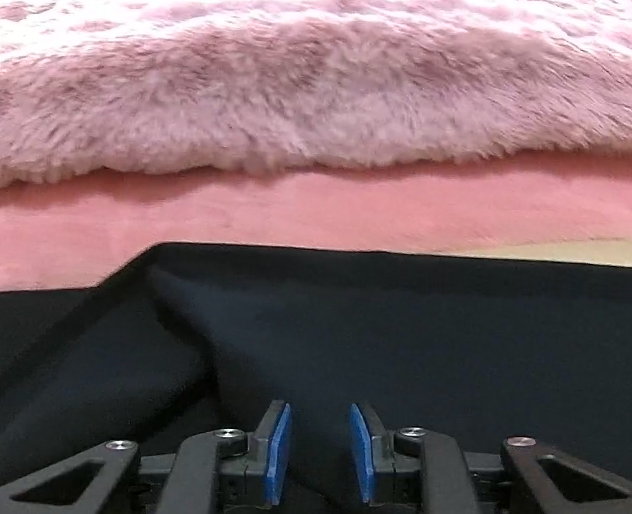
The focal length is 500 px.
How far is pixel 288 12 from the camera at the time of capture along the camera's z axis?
31.6 cm

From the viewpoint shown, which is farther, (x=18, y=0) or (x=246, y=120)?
(x=18, y=0)

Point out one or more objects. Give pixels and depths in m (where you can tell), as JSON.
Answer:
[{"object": "pants", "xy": [484, 382]}, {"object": "pink fluffy blanket", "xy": [304, 50], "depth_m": 0.301}]

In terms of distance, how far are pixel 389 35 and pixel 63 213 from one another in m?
0.249

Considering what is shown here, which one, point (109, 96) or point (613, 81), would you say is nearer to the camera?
point (109, 96)

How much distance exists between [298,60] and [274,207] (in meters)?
0.098

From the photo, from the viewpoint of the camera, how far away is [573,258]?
29.9 cm

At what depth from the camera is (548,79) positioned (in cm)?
32.1

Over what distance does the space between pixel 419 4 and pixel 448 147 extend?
0.120 meters

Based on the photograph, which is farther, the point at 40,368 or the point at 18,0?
the point at 18,0

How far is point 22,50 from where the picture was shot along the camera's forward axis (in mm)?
297

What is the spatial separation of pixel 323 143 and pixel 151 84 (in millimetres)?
119

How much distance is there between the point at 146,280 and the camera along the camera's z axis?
25.6 cm

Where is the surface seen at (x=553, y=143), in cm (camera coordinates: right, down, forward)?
(17.4, -8.6, 33.1)

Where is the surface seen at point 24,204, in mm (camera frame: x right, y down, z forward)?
(-206, -40, 308)

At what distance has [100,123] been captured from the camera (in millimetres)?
292

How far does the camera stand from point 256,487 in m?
0.092

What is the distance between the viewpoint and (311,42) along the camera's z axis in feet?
0.990
